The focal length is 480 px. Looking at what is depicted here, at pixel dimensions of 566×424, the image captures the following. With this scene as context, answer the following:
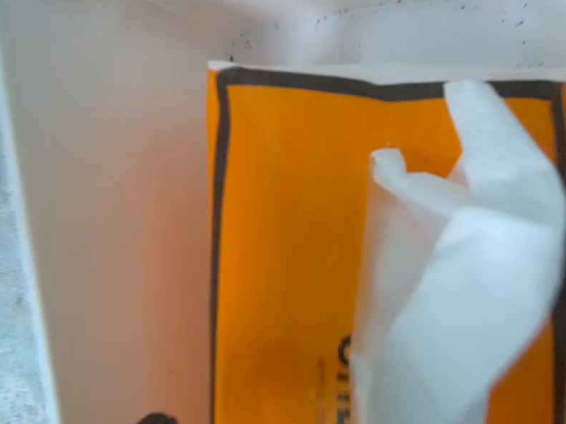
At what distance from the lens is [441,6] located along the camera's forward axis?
0.158 m

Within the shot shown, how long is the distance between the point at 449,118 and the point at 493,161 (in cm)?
1.6

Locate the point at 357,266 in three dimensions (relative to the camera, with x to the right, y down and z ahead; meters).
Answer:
(0.016, 0.010, 0.102)

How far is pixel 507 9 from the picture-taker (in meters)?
0.152

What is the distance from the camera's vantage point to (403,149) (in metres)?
0.097

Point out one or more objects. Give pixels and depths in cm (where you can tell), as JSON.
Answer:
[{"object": "tissue paper", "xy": [452, 277]}, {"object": "orange tissue box", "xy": [288, 262], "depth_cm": 10.7}]

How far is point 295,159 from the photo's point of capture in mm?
105

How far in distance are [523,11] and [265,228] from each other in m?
0.118

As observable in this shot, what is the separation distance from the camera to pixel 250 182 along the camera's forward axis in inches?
4.26

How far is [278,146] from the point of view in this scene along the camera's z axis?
10.6 centimetres

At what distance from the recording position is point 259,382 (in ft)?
0.366

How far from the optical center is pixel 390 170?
9.5 centimetres

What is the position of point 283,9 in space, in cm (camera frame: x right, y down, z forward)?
(0.1, -6.6, 16.9)
